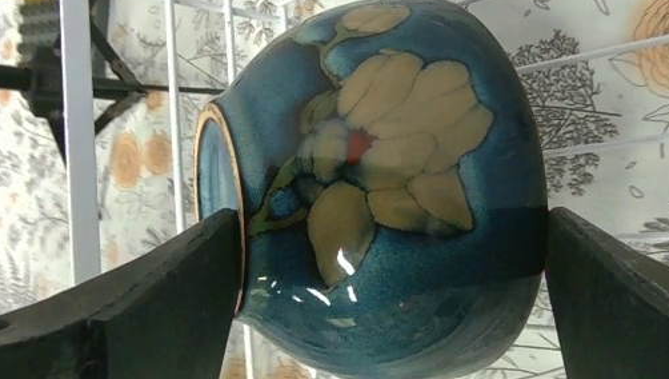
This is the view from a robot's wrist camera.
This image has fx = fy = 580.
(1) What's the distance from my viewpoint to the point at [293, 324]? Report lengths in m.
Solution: Roughly 0.136 m.
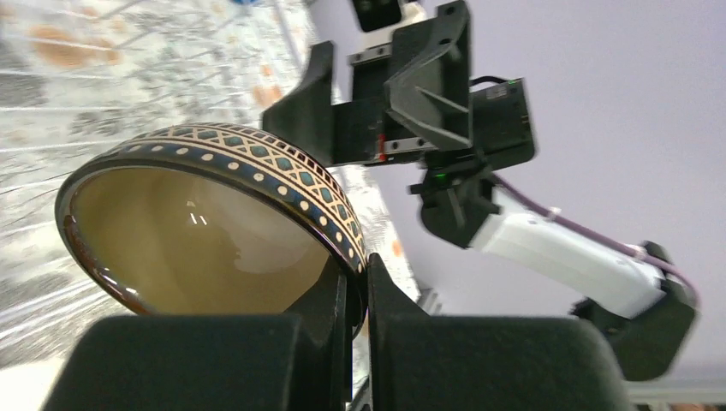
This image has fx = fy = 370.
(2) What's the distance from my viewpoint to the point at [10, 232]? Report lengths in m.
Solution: Roughly 0.276 m.
